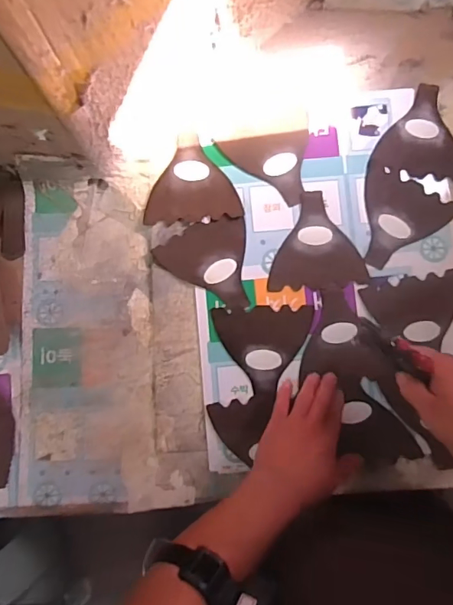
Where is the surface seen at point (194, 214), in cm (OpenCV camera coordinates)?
(-4.6, -12.7, 66.4)

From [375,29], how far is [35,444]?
790 millimetres

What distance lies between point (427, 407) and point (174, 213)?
0.415m

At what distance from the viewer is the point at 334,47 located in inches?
27.38

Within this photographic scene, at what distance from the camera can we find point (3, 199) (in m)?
0.679

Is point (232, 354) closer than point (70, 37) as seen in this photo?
No

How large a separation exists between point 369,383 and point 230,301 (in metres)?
0.222

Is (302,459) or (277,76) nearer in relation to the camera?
(302,459)

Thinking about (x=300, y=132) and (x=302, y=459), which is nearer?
(x=302, y=459)

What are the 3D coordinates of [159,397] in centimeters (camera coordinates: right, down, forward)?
(-9.4, 13.2, 64.6)

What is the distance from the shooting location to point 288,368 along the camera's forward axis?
0.642 metres

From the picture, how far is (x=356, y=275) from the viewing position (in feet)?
2.148

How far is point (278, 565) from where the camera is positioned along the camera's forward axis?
0.443m

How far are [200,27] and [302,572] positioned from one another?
637 mm

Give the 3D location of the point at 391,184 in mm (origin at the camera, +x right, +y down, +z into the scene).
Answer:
(238, -170, 665)

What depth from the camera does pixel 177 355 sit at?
651 millimetres

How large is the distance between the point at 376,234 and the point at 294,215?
4.72 inches

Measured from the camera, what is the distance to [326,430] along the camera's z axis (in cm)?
55.1

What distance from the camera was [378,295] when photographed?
25.72 inches

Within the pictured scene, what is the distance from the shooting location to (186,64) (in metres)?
0.621

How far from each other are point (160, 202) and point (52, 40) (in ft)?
0.854
